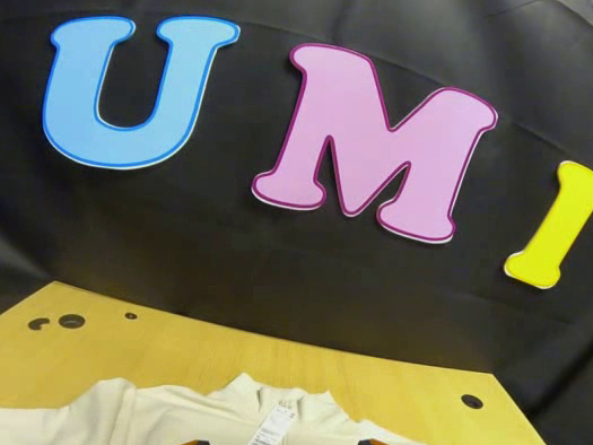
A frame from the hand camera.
What is the distance between the camera and the surface at 456,377? Reply in plain English. In camera coordinates, the surface at 456,377 has a depth of 69.1 cm.
What is the distance between the camera and the surface at 184,89? Reply in plain English. In camera coordinates, the surface at 184,89 has a depth of 53.1 cm.
What is the distance between the camera and the surface at 63,186? Reply in plain English. In camera coordinates, the surface at 63,186 has a depth of 59.8 cm.
What is the distance between the camera and the surface at 445,157? Reply in plain English. In camera coordinates, the surface at 445,157 has a depth of 56.5 cm.
What is the distance between the camera and the surface at 462,236? Reply in plain English. In camera coordinates, the surface at 462,236 has a depth of 61.1 cm.
What is the distance between the camera and the surface at 432,395? Reply in plain English. In camera coordinates, the surface at 432,395 has a depth of 60.6 cm.
